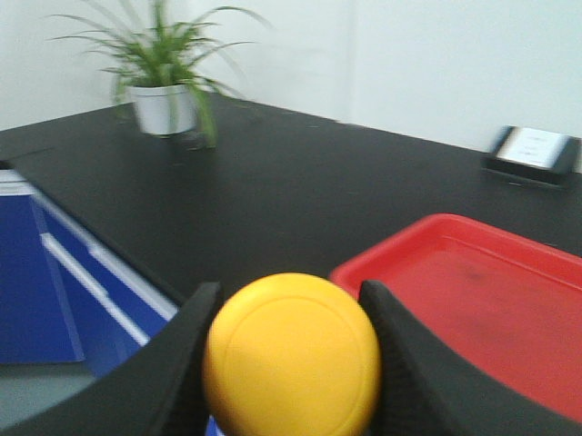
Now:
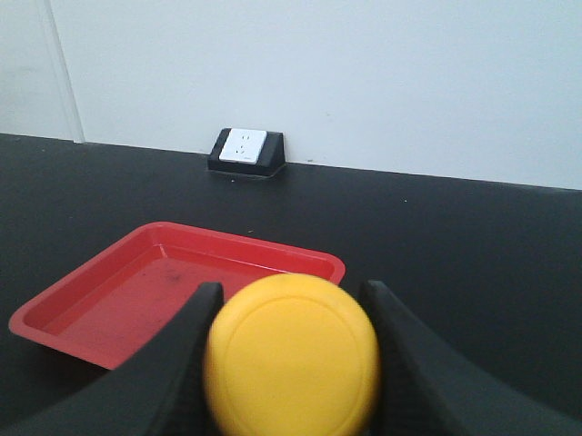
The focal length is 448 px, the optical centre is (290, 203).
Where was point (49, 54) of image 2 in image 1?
[338, 39]
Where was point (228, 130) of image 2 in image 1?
[516, 128]
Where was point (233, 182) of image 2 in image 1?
[512, 184]
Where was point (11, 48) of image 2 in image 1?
[304, 31]
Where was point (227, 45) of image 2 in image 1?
[537, 37]
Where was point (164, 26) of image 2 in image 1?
[465, 14]
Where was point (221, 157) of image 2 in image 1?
[503, 156]
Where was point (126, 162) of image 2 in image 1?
[392, 147]
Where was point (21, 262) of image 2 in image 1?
[318, 225]
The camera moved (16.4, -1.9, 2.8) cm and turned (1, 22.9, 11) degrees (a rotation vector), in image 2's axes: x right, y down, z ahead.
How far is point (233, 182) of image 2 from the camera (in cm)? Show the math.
In image 1: (512, 184)
Lens distortion: small
Without the rotation = (512, 184) rotated by (-1, -22.9, -11) degrees = (312, 172)
Shift in x = 312 - 233 = 79 px
Pixels from centre = 312 - 290 = 22 px
Depth = (focal length · move right - pixels from centre · move ahead) / shift = (448 · 16.4 - 22 · 2.8) / 79 = (7347.2 - 61.6) / 79 = 7285.6 / 79 = 92.2 cm
